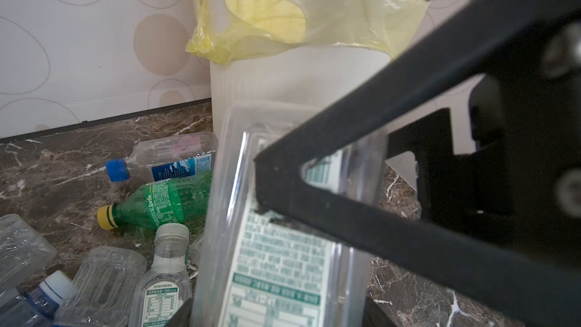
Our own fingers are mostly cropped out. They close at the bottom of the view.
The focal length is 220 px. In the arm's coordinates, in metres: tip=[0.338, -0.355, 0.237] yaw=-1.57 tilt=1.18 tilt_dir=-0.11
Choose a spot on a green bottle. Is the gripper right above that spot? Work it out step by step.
Green bottle: pixel (174, 199)
Spot straight below the gripper: (276, 313)
Offset right in the picture ≈ -0.096 m
Offset up in the picture ≈ 0.155 m
Picture right, in the arm's axes = (cos(yaw), sin(yaw)) = (cos(-1.57), sin(-1.57)) = (0.001, -1.000)
Picture up, in the arm's axes = (-sin(yaw), cos(yaw)) = (1.000, 0.001)
Move = offset right × picture right + offset up × picture up = -0.096 × (0.001, -1.000) + 0.155 × (1.000, 0.001) = (0.155, 0.096) m
Target = tip + move = (0.338, -0.355) + (0.155, 0.096) = (0.493, -0.259) m
Distance to move = √(0.155² + 0.096²) = 0.182 m
Lined up (within 0.02 m)? 0.182 ≥ 0.02, so no
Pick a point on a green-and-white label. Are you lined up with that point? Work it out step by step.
Green-and-white label: pixel (163, 304)
Spot straight below the gripper: (276, 313)
Offset right in the picture ≈ -0.075 m
Offset up in the picture ≈ 0.038 m
Picture right, in the arm's axes = (cos(yaw), sin(yaw)) = (cos(-1.57), sin(-1.57)) = (0.001, -1.000)
Picture up, in the arm's axes = (-sin(yaw), cos(yaw)) = (1.000, 0.001)
Move = offset right × picture right + offset up × picture up = -0.075 × (0.001, -1.000) + 0.038 × (1.000, 0.001) = (0.038, 0.075) m
Target = tip + move = (0.338, -0.355) + (0.038, 0.075) = (0.376, -0.280) m
Distance to move = √(0.038² + 0.075²) = 0.084 m
Lined up (within 0.02 m)? 0.084 ≥ 0.02, so no
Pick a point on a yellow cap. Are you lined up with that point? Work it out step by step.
Yellow cap: pixel (103, 215)
Spot straight below the gripper: (276, 313)
Offset right in the picture ≈ -0.179 m
Offset up in the picture ≈ 0.137 m
Picture right, in the arm's axes = (cos(yaw), sin(yaw)) = (cos(-1.57), sin(-1.57)) = (0.001, -1.000)
Picture up, in the arm's axes = (-sin(yaw), cos(yaw)) = (1.000, 0.001)
Move = offset right × picture right + offset up × picture up = -0.179 × (0.001, -1.000) + 0.137 × (1.000, 0.001) = (0.137, 0.179) m
Target = tip + move = (0.338, -0.355) + (0.137, 0.179) = (0.475, -0.176) m
Distance to move = √(0.137² + 0.179²) = 0.225 m
Lined up (within 0.02 m)? 0.225 ≥ 0.02, so no
